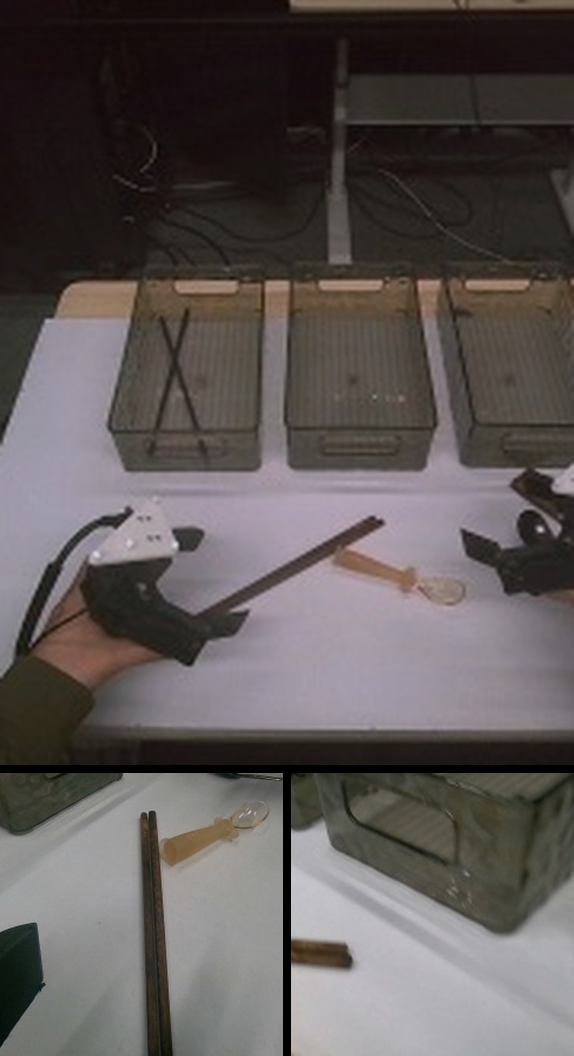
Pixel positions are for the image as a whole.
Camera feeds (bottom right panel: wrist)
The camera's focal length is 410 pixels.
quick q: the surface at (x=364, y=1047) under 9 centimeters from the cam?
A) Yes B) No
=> B
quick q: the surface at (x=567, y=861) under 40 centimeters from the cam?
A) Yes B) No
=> A
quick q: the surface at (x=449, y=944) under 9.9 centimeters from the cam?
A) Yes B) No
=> B
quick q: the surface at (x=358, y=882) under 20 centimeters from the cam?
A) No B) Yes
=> A
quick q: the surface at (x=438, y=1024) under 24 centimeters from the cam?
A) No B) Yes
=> B
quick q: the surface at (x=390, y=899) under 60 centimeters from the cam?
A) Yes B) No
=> A
